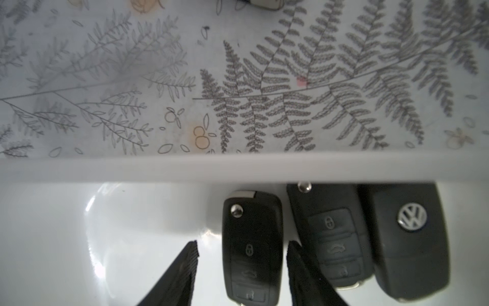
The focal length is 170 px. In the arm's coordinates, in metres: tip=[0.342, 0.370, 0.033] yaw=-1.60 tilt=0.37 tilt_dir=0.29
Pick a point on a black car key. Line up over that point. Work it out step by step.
Black car key: at (252, 212)
Spot straight below the gripper: (243, 251)
Gap right in the image ≈ 0.005 m
Gap up in the image ≈ 0.023 m
Image right, in the arm's axes = (cos(yaw), sin(yaw)) = (cos(-1.60), sin(-1.60)) = (-0.029, -1.000)
Image up, in the arm's axes = (-sin(yaw), cos(yaw)) = (1.000, -0.029)
Move = gap right × image right + gap up × image up = 0.005 × (-0.029, -1.000) + 0.023 × (1.000, -0.029) = (0.023, -0.006) m
New position = tip + move = (0.342, 0.370) + (0.023, -0.006) = (0.365, 0.364) m
Length of the move = √(0.023² + (-0.006)²) = 0.024 m
Already lined up (within 0.02 m)? 0.024 ≥ 0.02, so no
